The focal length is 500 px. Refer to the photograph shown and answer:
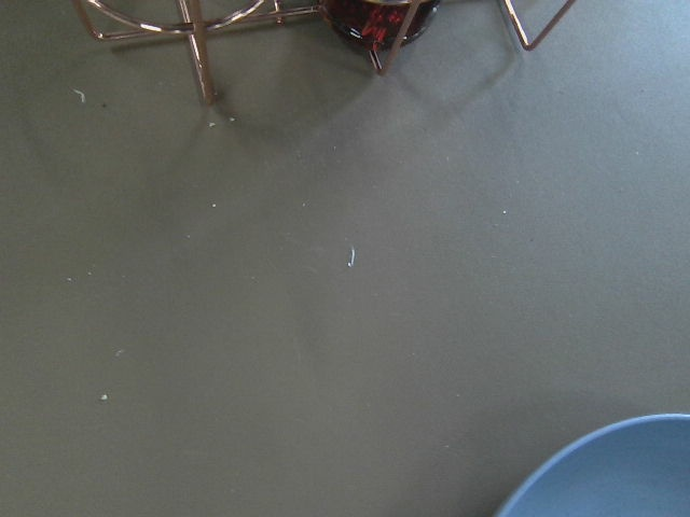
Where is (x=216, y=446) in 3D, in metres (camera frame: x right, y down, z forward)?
(-0.054, 0.078, 0.211)

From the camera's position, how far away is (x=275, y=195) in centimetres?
23.9

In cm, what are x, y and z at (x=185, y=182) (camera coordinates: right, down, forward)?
(-7.4, -3.7, 23.3)

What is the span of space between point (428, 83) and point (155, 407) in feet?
0.681

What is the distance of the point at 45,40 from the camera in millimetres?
237

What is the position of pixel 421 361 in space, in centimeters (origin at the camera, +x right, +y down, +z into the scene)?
(3.5, 4.7, 23.4)

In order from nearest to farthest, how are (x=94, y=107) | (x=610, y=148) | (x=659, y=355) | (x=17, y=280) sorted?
(x=17, y=280) → (x=94, y=107) → (x=659, y=355) → (x=610, y=148)

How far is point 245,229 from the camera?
0.765 ft

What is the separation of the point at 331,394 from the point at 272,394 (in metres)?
0.026

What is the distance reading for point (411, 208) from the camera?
0.250m

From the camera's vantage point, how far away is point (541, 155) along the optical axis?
27.0cm

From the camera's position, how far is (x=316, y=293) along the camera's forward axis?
9.15 inches

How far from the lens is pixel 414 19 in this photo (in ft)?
0.786

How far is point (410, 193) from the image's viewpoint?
9.91 inches

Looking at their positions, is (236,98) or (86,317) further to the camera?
(236,98)

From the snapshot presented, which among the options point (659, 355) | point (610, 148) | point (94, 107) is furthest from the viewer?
point (610, 148)

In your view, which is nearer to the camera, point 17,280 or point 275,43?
point 17,280

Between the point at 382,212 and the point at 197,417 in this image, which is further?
the point at 382,212

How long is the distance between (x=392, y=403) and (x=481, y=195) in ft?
0.374

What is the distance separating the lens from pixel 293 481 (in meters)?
0.213

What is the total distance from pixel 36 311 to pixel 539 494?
23.3 centimetres

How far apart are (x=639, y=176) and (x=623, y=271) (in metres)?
0.058
